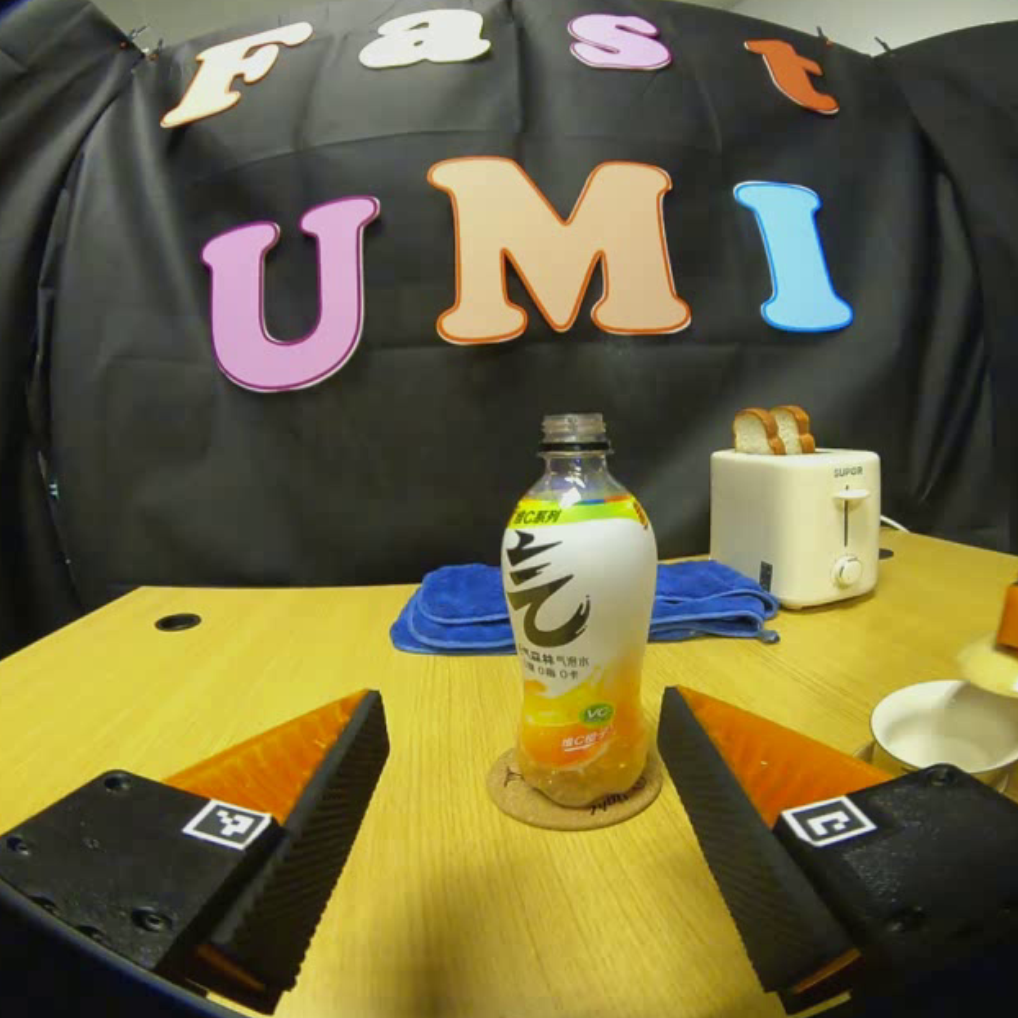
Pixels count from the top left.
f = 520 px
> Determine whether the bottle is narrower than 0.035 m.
no
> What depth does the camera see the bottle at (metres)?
0.176 m
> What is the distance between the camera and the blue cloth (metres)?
0.412 m
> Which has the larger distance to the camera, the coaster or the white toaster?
the white toaster
